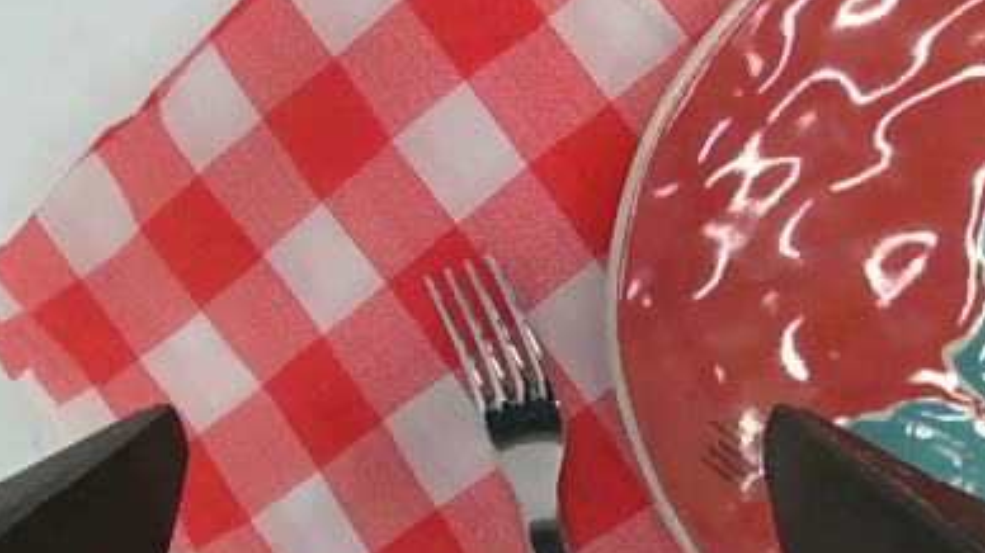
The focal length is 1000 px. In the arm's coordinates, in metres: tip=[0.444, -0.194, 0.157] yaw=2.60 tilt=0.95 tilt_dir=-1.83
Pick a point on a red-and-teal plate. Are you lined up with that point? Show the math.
Red-and-teal plate: pixel (882, 100)
Going straight down, the gripper lands at: (637, 387)
Gap right in the picture ≈ 0.059 m
Gap up in the picture ≈ 0.071 m
Picture right, in the arm's axes = (cos(yaw), sin(yaw)) = (cos(2.60), sin(2.60)) = (-0.857, 0.516)
Picture up, in the arm's axes = (-sin(yaw), cos(yaw)) = (-0.516, -0.857)
Move = gap right * picture right + gap up * picture up = 0.059 * (-0.857, 0.516) + 0.071 * (-0.516, -0.857) = (-0.087, -0.030) m
Goal = tip + move = (0.444, -0.194) + (-0.087, -0.030) = (0.357, -0.224) m
Length of the move = sqrt((-0.087)^2 + (-0.030)^2) = 0.092 m
Lined up (within 0.02 m)? 0.092 >= 0.02, so no
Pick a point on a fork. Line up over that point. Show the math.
Fork: pixel (526, 427)
Going straight down, the gripper lands at: (637, 387)
Gap right in the picture ≈ -0.038 m
Gap up in the picture ≈ -0.013 m
Picture right, in the arm's axes = (cos(yaw), sin(yaw)) = (cos(2.60), sin(2.60)) = (-0.857, 0.516)
Picture up, in the arm's axes = (-sin(yaw), cos(yaw)) = (-0.516, -0.857)
Move = gap right * picture right + gap up * picture up = -0.038 * (-0.857, 0.516) + (-0.013) * (-0.516, -0.857) = (0.039, -0.008) m
Goal = tip + move = (0.444, -0.194) + (0.039, -0.008) = (0.483, -0.202) m
Length of the move = sqrt(0.039^2 + (-0.008)^2) = 0.040 m
Already lined up (within 0.02 m)? 0.040 >= 0.02, so no
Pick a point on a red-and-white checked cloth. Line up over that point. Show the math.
Red-and-white checked cloth: pixel (351, 199)
Going straight down, the gripper lands at: (637, 387)
Gap right in the picture ≈ -0.091 m
Gap up in the picture ≈ 0.054 m
Picture right, in the arm's axes = (cos(yaw), sin(yaw)) = (cos(2.60), sin(2.60)) = (-0.857, 0.516)
Picture up, in the arm's axes = (-sin(yaw), cos(yaw)) = (-0.516, -0.857)
Move = gap right * picture right + gap up * picture up = -0.091 * (-0.857, 0.516) + 0.054 * (-0.516, -0.857) = (0.050, -0.093) m
Goal = tip + move = (0.444, -0.194) + (0.050, -0.093) = (0.494, -0.287) m
Length of the move = sqrt(0.050^2 + (-0.093)^2) = 0.106 m
Already lined up (within 0.02 m)? 0.106 >= 0.02, so no
